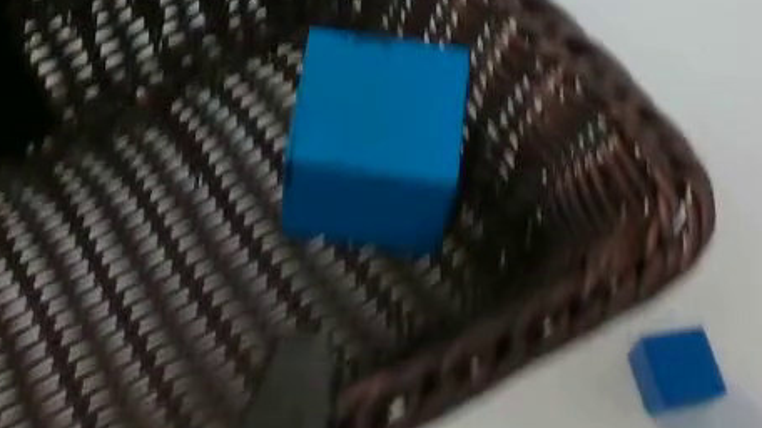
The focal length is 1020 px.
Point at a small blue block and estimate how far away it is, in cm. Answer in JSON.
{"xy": [675, 370], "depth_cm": 43.4}
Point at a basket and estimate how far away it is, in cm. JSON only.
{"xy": [132, 248], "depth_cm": 43.5}
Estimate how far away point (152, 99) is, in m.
0.470
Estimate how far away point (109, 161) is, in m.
0.457
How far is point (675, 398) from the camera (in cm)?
43.0
